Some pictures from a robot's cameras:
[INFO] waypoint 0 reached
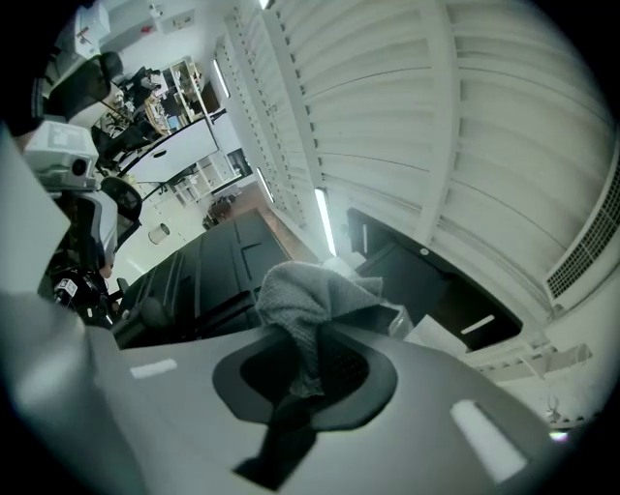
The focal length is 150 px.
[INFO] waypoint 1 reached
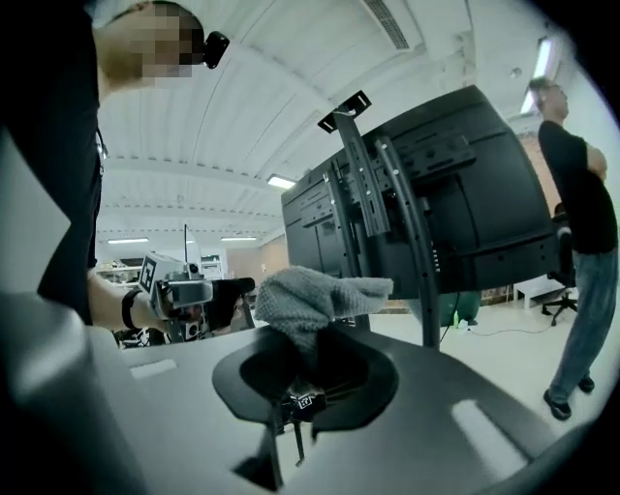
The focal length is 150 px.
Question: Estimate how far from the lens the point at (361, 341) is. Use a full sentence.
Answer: From where the picture was taken, the point at (361, 341) is about 0.07 meters away.

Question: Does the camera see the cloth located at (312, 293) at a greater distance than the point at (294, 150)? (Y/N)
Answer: N.

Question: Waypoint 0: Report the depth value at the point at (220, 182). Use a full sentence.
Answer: The point at (220, 182) lies at roughly 3.77 meters from the camera.

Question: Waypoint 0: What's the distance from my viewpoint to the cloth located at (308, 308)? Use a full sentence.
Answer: The camera is separated from the cloth located at (308, 308) by 0.09 meters.

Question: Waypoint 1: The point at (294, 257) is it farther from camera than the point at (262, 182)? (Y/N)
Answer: N.

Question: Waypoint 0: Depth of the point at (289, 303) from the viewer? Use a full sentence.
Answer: Seen from the camera, the point at (289, 303) lies at a depth of 0.09 meters.

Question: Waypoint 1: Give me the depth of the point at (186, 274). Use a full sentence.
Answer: From where the picture was taken, the point at (186, 274) is about 0.20 meters away.

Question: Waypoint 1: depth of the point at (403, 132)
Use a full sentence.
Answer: Measured from the camera, the point at (403, 132) is 0.41 meters away.

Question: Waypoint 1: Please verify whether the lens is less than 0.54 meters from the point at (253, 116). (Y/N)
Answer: N.

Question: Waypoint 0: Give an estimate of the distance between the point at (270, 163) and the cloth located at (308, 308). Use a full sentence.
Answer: As the crow flies, the point at (270, 163) to the cloth located at (308, 308) is 4.68 meters.

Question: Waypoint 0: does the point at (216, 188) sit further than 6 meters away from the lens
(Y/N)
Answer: N.

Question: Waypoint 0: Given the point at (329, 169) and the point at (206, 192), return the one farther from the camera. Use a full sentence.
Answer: Between the point at (329, 169) and the point at (206, 192), the more distant from the lens is the point at (206, 192).

